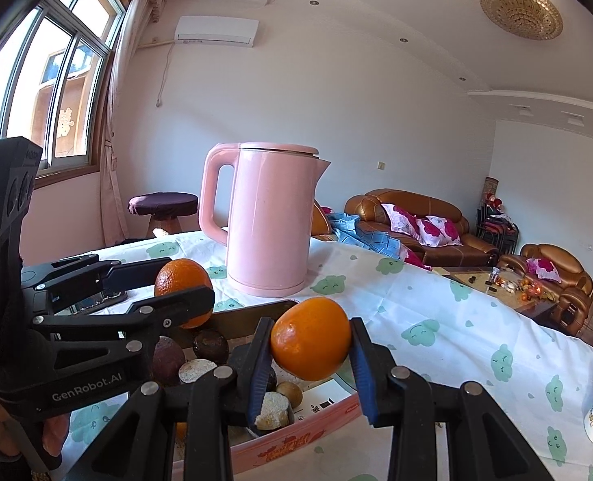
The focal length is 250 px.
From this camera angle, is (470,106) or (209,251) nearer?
(209,251)

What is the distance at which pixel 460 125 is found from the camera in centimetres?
293.6

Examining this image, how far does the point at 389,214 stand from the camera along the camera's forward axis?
2.399 metres

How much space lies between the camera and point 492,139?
10.592 ft

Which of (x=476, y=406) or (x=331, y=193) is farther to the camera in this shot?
(x=331, y=193)

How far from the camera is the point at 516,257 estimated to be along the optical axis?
233.4 centimetres

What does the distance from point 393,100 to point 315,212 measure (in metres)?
2.246

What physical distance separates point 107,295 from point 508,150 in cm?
509.7

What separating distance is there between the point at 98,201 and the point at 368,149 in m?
2.800

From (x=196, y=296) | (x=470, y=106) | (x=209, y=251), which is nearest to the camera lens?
(x=196, y=296)

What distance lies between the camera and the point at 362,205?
2.508 meters

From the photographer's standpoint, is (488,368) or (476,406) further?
(488,368)

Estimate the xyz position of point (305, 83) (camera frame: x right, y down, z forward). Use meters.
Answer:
(0.071, -1.635, 2.224)

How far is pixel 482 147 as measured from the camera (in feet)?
10.494

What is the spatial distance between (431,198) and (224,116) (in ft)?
8.683

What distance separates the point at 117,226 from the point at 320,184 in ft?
6.776

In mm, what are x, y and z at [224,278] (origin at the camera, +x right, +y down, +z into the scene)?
(-122, 63, 407)

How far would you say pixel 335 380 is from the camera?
0.225m

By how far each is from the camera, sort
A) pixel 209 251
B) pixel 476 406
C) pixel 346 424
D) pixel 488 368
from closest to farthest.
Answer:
pixel 476 406
pixel 346 424
pixel 488 368
pixel 209 251

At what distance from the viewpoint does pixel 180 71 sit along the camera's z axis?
180.1 cm

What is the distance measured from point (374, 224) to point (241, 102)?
175.4cm

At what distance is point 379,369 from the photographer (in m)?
0.074

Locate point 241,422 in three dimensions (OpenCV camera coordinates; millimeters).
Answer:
(-18, 55, 60)
